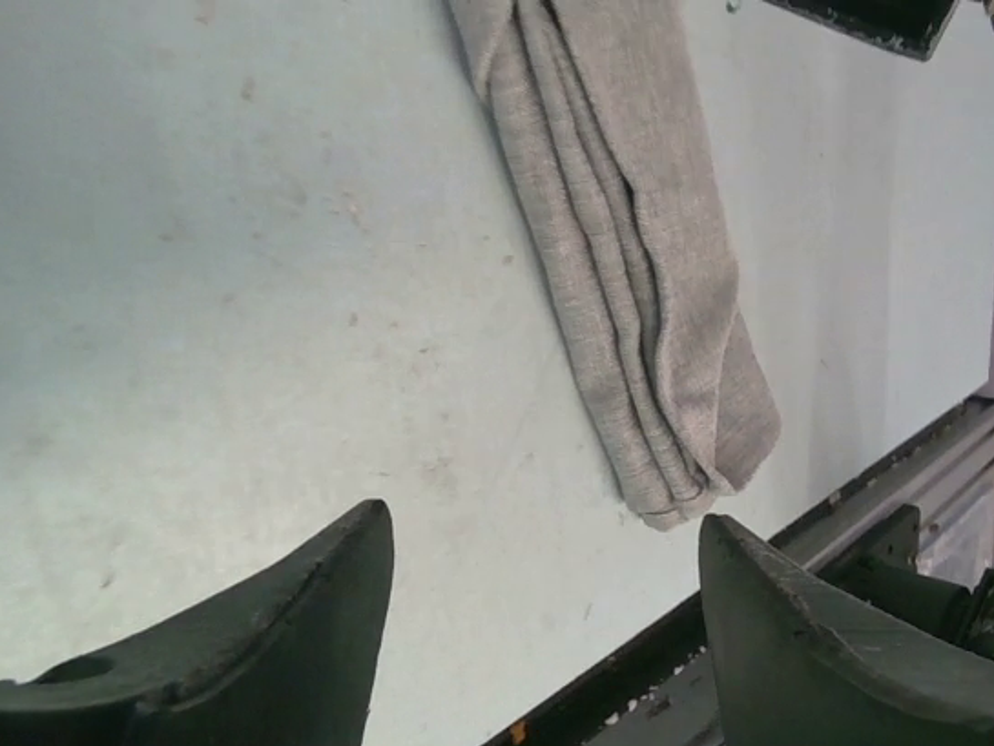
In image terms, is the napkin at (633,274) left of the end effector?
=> no
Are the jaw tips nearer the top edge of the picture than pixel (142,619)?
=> Yes.
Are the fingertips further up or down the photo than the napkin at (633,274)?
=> In the photo, the fingertips appear further down.
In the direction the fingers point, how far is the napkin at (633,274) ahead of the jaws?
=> Around 14.1 centimeters to go.
